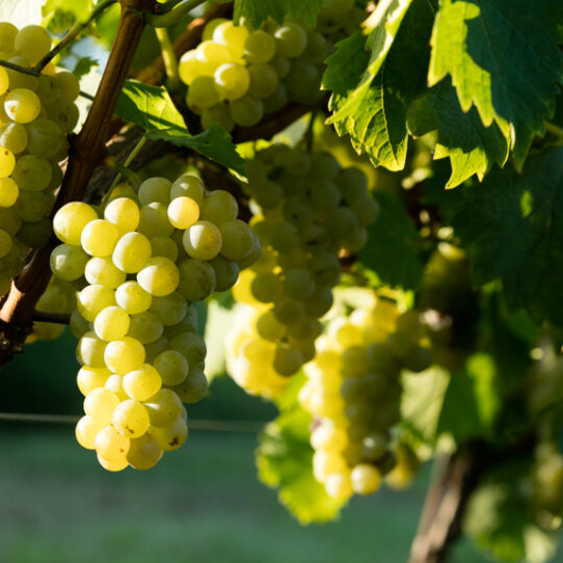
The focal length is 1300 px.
Which lies at the greater depth: the grape leaf near <529, 237> or the grape stem near <125, 167>?
A: the grape leaf
B: the grape stem
A: the grape leaf
Check the length of the grape stem near <125, 167>.
A: 5.2 centimeters
B: 2.5 centimeters
C: 3.6 centimeters
D: 1.8 centimeters
C: 3.6 centimeters
